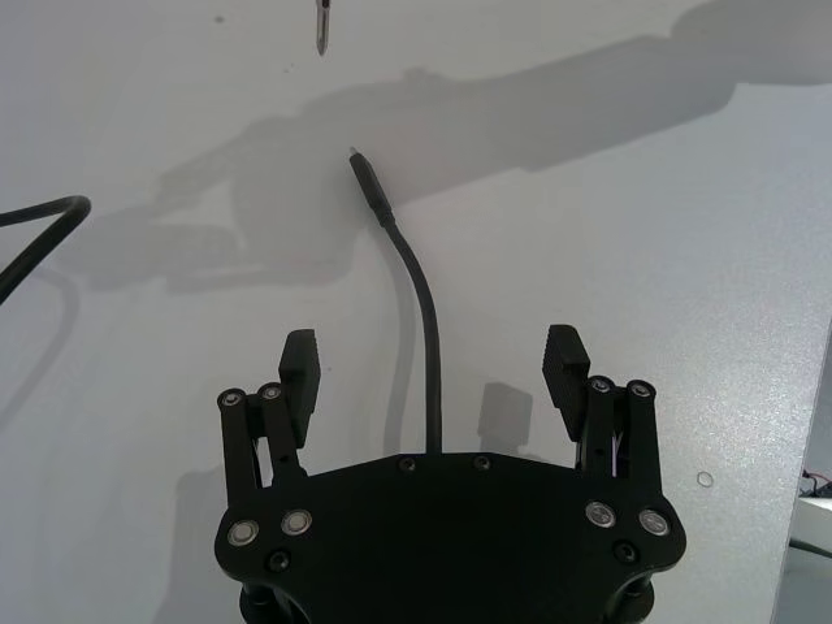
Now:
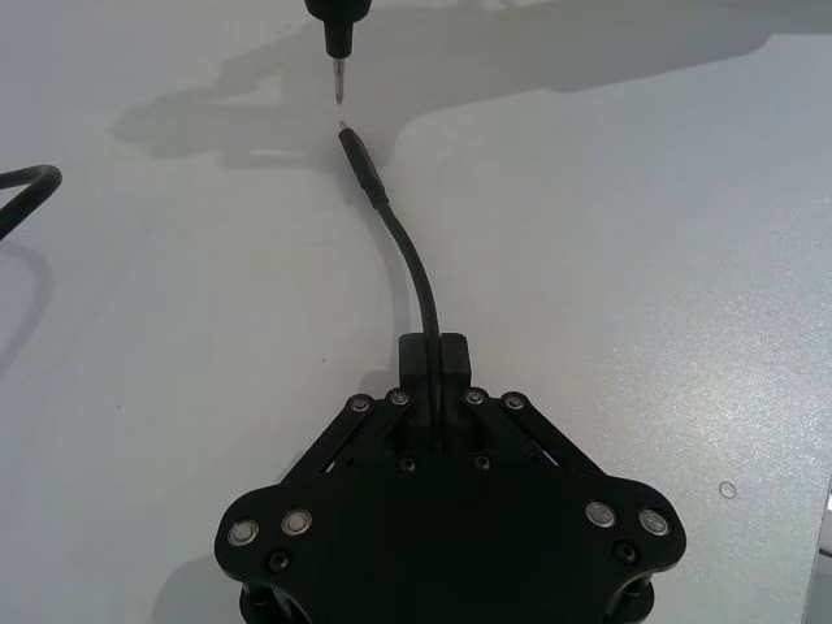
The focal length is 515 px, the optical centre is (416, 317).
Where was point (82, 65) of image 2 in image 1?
[103, 103]
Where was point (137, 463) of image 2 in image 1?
[163, 467]
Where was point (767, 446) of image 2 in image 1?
[742, 438]
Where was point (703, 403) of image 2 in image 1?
[683, 400]
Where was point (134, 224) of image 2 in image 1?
[154, 248]
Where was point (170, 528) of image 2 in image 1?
[195, 526]
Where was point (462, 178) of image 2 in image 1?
[456, 198]
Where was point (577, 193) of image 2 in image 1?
[563, 208]
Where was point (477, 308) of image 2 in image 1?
[472, 318]
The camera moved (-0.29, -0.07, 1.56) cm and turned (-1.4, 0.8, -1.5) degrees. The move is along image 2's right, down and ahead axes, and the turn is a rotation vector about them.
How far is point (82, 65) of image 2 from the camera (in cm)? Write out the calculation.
Match in image 1: (103, 103)
Lens distortion: small
With the camera's turn undone = (103, 103) rotated by (1.4, -0.8, 1.5) degrees = (96, 78)
Shift in x = 96 - 82 = 14 px
Pixels from centre = 96 - 416 = -320 px
Depth = (focal length * move right - pixels from centre * move ahead) / shift = (515 * (-0.29) - (-320) * 1.56) / 14 = (-149.35 - (-499.2)) / 14 = 349.85 / 14 = 25.0 cm
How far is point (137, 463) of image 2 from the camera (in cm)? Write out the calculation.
Match in image 1: (163, 467)
Lens distortion: small
With the camera's turn undone = (163, 467) rotated by (1.4, -0.8, 1.5) degrees = (152, 448)
Shift in x = 152 - 137 = 15 px
Pixels from centre = 152 - 416 = -264 px
Depth = (focal length * move right - pixels from centre * move ahead) / shift = (515 * (-0.29) - (-264) * 1.56) / 15 = (-149.35 - (-411.84)) / 15 = 262.49 / 15 = 17.5 cm
